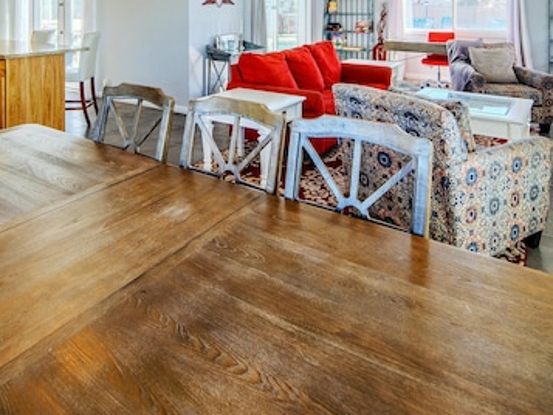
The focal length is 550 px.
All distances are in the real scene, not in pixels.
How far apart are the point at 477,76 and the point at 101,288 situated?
5934mm

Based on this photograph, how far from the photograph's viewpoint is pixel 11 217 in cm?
137

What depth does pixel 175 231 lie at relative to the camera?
133 cm

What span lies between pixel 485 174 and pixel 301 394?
2.07 metres

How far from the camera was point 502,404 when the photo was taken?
0.77m

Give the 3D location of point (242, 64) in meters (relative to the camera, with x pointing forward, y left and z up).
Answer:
(4.59, 0.29, 1.21)

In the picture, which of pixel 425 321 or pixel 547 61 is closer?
pixel 425 321

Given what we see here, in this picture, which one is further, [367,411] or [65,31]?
[65,31]

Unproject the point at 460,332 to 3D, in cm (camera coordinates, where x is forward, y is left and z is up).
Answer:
(94, -31, -21)

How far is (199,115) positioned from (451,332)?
1264 mm

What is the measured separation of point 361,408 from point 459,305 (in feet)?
1.18

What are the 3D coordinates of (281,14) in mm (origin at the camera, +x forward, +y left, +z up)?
(8728, -62, 3071)

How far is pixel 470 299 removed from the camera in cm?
105

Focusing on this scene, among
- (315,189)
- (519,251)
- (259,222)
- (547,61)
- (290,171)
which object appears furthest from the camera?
(547,61)

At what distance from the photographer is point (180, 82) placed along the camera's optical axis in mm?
6736

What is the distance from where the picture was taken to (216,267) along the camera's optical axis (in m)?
1.16

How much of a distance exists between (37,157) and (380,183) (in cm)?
169

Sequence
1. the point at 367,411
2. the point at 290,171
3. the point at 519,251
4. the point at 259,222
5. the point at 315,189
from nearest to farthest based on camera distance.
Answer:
1. the point at 367,411
2. the point at 259,222
3. the point at 290,171
4. the point at 519,251
5. the point at 315,189

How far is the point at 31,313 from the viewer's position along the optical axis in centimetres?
96

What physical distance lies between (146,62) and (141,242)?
623 centimetres

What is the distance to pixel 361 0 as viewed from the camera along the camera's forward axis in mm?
9699

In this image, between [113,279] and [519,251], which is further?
[519,251]

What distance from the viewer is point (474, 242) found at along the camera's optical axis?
2.63m
